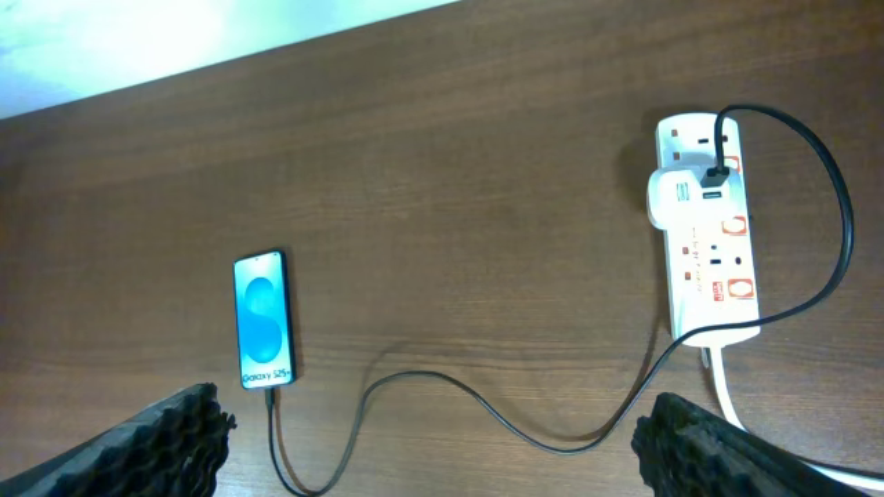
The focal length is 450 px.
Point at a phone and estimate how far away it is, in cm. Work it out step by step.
Location: (258, 269)
Edges: (259, 254), (269, 386)
Apparent span = sqrt((269 - 259)**2 + (386 - 254)**2) = 132 px
Actual span ~ 15.9 cm
Depth = focal length * actual span / apparent span = 450 * 15.9 / 132 = 54.2 cm
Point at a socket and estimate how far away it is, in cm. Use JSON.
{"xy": [710, 262], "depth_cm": 38.6}
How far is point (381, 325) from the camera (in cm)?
49.9
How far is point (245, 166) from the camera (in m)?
0.59
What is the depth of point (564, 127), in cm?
47.2
